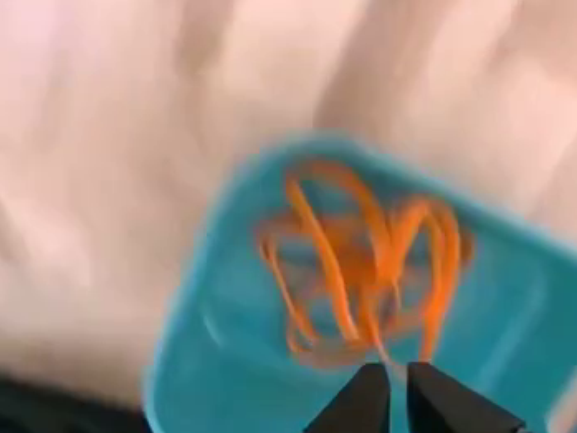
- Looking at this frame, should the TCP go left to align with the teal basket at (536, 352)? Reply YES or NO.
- NO
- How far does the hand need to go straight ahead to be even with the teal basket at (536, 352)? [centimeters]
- 10.3cm
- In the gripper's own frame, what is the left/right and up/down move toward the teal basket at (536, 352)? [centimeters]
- right by 6.9cm / down by 4.1cm
